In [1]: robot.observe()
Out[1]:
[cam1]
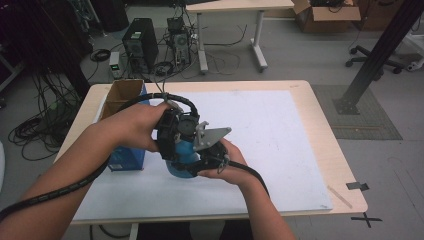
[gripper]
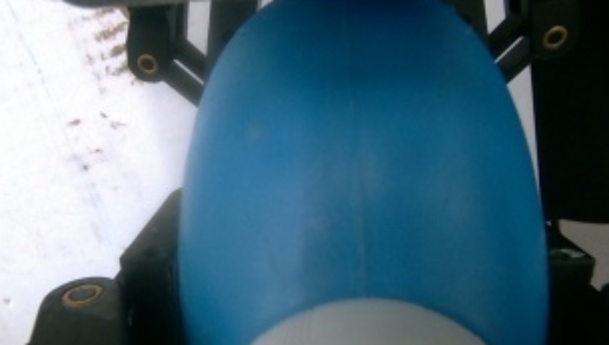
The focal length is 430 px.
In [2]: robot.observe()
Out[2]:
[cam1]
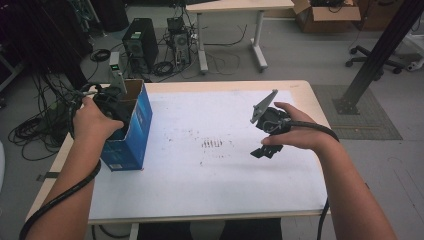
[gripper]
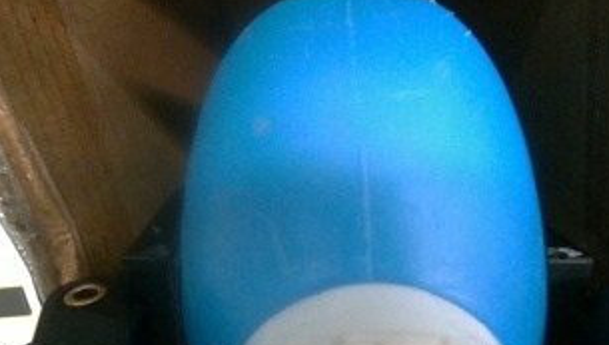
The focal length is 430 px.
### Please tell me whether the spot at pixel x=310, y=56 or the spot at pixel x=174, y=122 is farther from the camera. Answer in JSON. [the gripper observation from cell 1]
{"result": "spot at pixel x=174, y=122"}

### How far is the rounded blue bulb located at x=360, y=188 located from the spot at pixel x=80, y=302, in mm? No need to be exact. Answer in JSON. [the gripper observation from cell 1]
{"result_mm": 50}

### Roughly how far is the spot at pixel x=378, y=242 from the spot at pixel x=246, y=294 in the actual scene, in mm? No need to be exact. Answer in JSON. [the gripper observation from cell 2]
{"result_mm": 22}

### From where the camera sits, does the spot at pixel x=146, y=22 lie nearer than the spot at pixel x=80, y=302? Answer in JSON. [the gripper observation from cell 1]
{"result": false}

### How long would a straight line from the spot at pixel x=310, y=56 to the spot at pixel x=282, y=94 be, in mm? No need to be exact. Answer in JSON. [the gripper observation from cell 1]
{"result_mm": 8}

